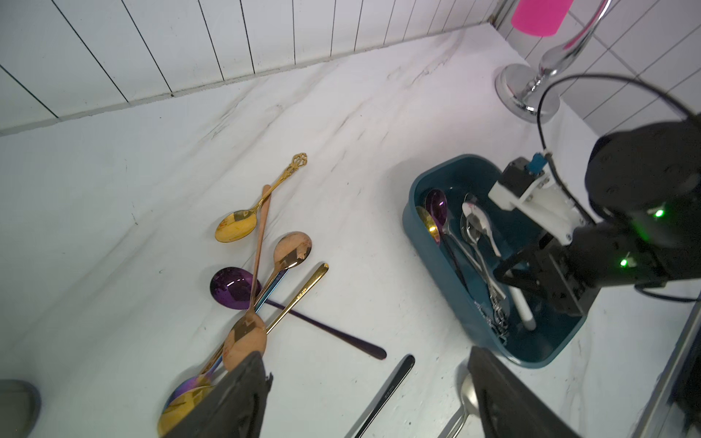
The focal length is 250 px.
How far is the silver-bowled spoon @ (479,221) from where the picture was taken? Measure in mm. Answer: 348 millimetres.
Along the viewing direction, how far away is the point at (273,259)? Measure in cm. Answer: 29.8 centimetres or so.
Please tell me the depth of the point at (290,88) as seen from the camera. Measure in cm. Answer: About 40.4 centimetres from the camera.
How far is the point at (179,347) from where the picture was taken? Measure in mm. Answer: Somewhere near 245 millimetres.
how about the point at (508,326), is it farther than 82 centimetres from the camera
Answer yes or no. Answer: No
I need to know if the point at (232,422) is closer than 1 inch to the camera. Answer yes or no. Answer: No
